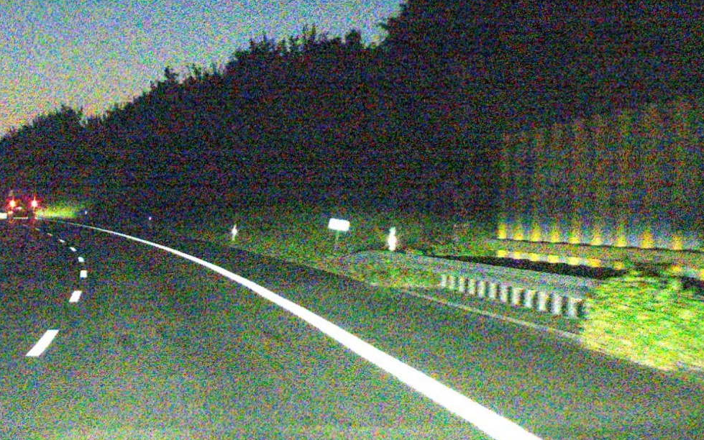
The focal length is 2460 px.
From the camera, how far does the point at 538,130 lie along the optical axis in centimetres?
5770

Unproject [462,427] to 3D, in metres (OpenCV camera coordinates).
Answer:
(0.84, 1.56, 18.70)

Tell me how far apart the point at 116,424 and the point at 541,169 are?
30777 mm

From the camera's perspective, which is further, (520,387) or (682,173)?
(682,173)

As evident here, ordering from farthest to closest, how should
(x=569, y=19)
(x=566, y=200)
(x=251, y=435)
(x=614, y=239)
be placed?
(x=569, y=19) → (x=566, y=200) → (x=614, y=239) → (x=251, y=435)

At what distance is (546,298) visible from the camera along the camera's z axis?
4079cm

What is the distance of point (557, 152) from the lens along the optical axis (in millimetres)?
46950

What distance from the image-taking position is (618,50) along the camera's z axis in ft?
193

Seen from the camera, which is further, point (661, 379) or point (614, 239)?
point (614, 239)

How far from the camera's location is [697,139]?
35.1 meters

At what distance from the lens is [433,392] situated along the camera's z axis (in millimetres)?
22079

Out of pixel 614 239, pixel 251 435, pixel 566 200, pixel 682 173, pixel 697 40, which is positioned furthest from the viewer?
pixel 697 40

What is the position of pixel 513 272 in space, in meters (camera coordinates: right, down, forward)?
(2.77, 0.91, 42.68)

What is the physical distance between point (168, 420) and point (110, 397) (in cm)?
271

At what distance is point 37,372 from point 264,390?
3595 millimetres

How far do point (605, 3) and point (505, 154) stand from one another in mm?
10827

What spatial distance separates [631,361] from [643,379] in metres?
2.61

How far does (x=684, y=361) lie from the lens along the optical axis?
25613 millimetres

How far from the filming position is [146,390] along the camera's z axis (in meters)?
22.5

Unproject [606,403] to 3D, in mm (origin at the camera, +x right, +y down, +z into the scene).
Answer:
(2143, 1539, 20902)

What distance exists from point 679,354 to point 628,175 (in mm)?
15498

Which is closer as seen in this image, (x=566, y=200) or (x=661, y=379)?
(x=661, y=379)

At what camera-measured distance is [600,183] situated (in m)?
43.0
